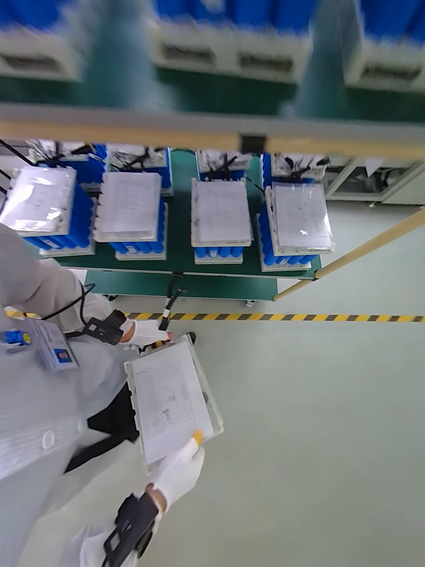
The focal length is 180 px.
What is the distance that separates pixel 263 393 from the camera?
1.30m

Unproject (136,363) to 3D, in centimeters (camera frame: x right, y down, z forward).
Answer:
(-19.7, 20.5, 47.5)

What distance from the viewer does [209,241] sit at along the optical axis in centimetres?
54.5

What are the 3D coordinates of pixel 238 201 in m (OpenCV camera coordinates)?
(0.082, -0.257, 0.575)

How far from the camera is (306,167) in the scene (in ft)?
2.02

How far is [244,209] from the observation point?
571 millimetres

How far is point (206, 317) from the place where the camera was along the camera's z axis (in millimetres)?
1261

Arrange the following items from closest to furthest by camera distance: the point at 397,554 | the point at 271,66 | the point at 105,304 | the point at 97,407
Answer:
1. the point at 271,66
2. the point at 105,304
3. the point at 97,407
4. the point at 397,554

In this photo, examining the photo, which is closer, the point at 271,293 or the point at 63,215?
the point at 63,215

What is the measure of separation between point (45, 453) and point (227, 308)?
1.09m

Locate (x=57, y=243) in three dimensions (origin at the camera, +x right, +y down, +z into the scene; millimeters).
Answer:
(-520, -134, 620)

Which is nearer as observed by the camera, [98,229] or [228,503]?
[98,229]

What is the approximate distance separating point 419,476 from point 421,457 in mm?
85

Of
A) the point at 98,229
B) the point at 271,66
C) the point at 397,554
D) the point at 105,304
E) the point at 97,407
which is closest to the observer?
the point at 271,66

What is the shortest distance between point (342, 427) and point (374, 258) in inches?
45.96

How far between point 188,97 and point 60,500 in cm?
77.1

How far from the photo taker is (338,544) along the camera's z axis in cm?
95.0

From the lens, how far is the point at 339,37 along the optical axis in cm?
19.5

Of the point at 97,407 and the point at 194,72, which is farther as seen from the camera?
the point at 97,407

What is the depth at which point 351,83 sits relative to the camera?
221 mm

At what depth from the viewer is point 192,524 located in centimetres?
116.1

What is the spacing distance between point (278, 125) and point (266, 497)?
6.031 feet

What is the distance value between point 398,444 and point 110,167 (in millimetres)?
1927
